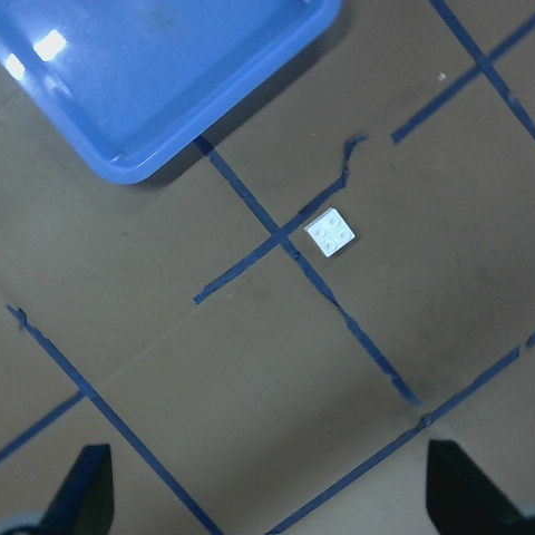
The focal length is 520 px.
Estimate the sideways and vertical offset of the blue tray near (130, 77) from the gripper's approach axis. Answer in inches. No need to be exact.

4 inches left, 8 inches up

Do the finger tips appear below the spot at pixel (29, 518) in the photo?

no

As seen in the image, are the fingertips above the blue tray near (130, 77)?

no

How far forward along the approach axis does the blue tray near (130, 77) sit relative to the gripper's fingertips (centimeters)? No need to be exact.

32 centimeters

